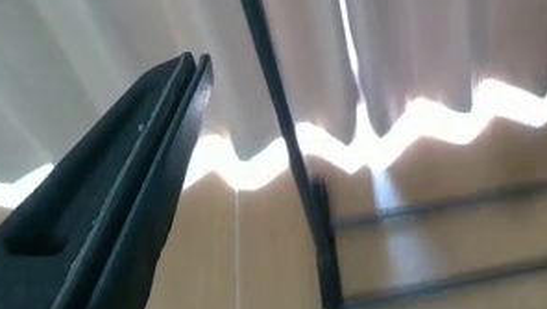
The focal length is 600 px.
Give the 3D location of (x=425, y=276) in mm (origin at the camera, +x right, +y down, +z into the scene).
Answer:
(263, 209, 1044)

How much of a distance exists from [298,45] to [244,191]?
1.062 feet

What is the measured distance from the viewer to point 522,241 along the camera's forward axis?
1.035 m

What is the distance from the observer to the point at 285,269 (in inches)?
44.00

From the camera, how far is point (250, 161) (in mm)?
1270

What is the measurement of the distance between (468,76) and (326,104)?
0.915 feet

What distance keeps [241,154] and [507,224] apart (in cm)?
54.0

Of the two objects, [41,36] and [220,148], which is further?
[220,148]

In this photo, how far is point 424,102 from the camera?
1.190 m

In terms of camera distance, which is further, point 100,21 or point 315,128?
point 315,128

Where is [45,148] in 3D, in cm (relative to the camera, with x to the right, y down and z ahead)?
(-42.3, -1.6, 124.3)

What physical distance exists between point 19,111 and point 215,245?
41.7 cm

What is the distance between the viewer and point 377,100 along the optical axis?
1145 millimetres

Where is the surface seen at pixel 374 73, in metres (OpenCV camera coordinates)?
(0.182, -0.149, 1.084)

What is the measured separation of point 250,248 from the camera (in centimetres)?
116.1

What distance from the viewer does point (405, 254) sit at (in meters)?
1.077

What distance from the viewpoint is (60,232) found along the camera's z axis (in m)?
0.103

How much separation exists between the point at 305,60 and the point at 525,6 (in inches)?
15.84

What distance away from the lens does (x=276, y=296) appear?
1091 mm

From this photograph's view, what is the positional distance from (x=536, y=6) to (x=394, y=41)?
25.8cm

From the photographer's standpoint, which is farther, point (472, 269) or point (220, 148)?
point (220, 148)
